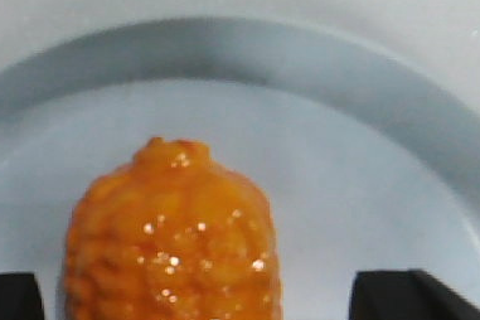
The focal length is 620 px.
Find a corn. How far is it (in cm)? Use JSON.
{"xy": [173, 280], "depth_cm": 11.3}
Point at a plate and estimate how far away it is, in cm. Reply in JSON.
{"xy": [379, 173], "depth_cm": 14.9}
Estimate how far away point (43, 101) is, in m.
0.14
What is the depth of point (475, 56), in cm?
14.9
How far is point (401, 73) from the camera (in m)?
0.14
